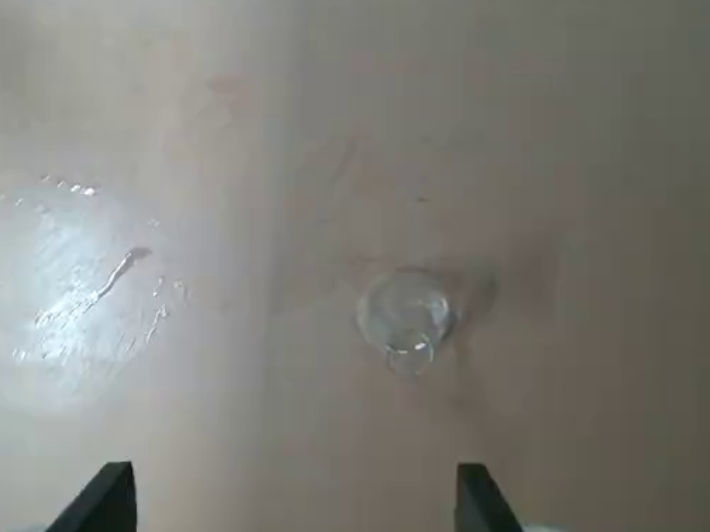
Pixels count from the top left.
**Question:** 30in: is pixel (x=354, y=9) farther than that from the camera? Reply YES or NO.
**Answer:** NO

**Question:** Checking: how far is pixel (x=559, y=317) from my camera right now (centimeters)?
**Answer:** 53.2cm

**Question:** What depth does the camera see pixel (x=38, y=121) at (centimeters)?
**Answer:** 54.0cm

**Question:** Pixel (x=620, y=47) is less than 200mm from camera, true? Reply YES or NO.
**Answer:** NO

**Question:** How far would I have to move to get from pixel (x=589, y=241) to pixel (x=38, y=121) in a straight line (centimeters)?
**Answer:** 55.6cm

